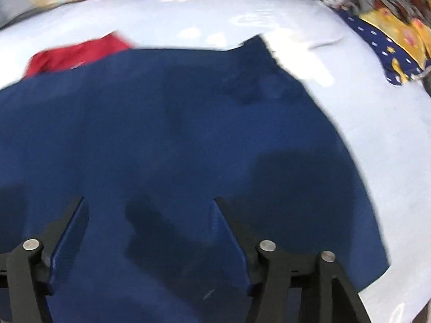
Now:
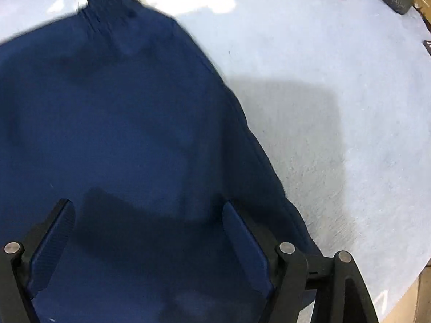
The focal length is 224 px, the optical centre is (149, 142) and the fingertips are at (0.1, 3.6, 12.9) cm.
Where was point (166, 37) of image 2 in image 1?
[295, 95]
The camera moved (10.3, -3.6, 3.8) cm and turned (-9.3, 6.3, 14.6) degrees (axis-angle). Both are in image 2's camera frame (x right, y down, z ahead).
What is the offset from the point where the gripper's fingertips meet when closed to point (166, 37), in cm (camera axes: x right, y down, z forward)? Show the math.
Same point in image 1: (295, 95)
Lens distortion: too large to triangulate
Depth ≈ 15.8 cm
Right of the camera ≈ 1.3 cm
Down from the camera ≈ -8.0 cm
From the fingertips = (right, down, depth) - fingertips = (1.3, -8.0, 15.8) - (0.1, 3.6, 12.9) = (1.2, -11.6, 2.9) cm
Between the fingers? no
